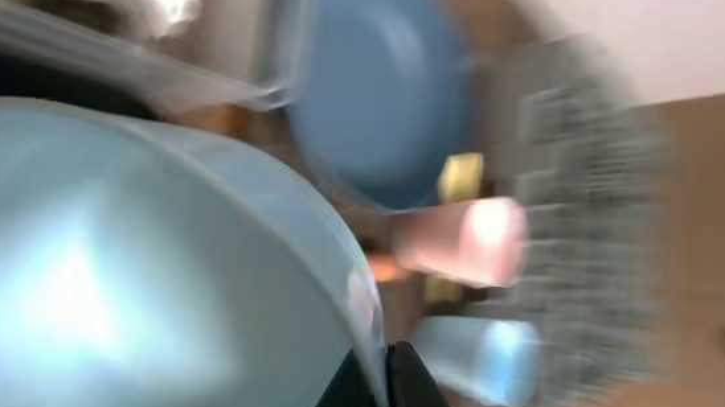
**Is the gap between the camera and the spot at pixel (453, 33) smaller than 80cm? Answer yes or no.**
yes

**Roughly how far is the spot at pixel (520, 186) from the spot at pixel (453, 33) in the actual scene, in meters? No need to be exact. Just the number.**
0.20

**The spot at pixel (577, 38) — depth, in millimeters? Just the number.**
480

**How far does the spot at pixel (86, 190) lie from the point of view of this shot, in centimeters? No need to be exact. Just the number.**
13

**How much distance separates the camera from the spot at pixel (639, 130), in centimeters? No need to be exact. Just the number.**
68

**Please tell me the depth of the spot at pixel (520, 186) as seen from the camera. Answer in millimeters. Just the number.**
497

